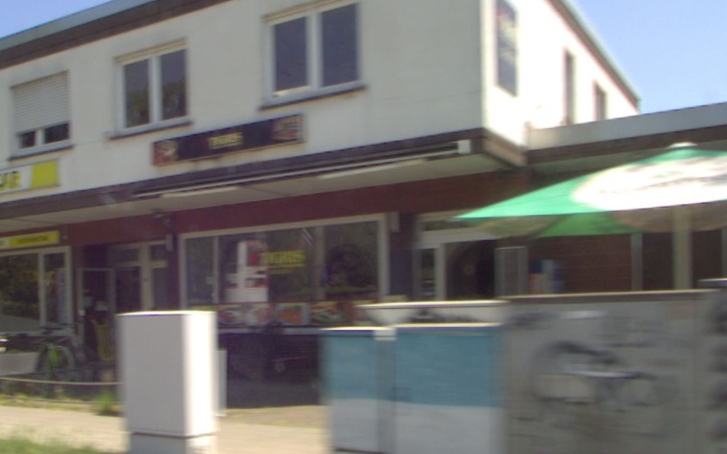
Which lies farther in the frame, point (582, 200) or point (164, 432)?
point (582, 200)

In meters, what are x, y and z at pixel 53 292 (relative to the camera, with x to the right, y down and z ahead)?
(-8.76, 1.71, 21.92)

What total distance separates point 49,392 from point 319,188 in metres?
5.87

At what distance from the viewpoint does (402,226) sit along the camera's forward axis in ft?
47.6

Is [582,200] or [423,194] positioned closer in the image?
[582,200]

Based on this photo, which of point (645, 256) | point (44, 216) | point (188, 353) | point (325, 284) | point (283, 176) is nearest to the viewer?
point (188, 353)

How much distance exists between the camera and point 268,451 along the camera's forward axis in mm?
7926

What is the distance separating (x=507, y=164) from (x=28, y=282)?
14.0 metres

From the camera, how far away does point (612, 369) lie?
525 cm

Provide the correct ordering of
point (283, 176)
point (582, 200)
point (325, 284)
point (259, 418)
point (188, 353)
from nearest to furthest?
1. point (188, 353)
2. point (582, 200)
3. point (259, 418)
4. point (283, 176)
5. point (325, 284)

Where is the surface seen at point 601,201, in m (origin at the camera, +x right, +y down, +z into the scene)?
(2.37, -0.21, 9.11)

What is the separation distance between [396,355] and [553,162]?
27.6 ft

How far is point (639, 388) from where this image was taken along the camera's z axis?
17.0 ft

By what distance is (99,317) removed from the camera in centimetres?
1794

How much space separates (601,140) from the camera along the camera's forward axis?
1335 centimetres

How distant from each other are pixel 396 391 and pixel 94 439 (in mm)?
3981

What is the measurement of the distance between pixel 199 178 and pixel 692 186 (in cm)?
768

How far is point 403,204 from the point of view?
14.5 meters

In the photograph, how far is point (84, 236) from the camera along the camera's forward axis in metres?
17.7

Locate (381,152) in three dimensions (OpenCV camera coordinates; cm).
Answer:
(22, -105, 1257)

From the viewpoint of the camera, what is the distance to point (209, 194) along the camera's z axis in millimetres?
14885

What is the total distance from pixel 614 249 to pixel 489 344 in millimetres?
9241

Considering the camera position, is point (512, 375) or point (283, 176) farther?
point (283, 176)
